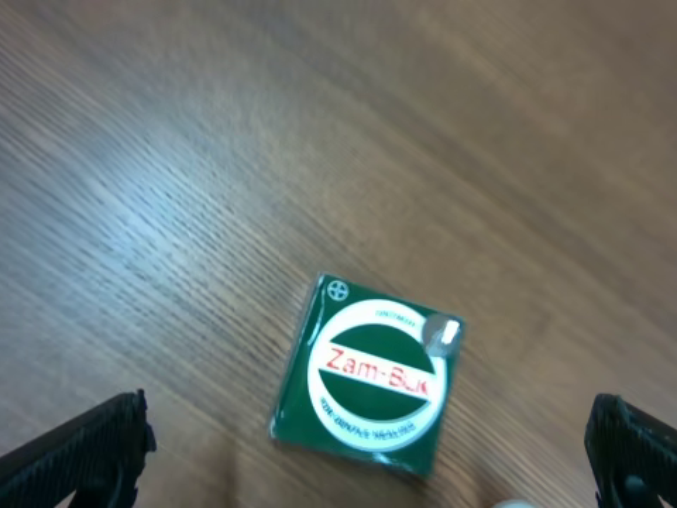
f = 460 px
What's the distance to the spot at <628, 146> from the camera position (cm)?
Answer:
25.2 centimeters.
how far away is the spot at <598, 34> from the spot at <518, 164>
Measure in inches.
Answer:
4.4 inches.
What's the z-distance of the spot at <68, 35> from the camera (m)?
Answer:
0.204 meters.
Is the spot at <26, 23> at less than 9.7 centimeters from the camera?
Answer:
No.
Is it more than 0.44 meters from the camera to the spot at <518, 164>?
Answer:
No.
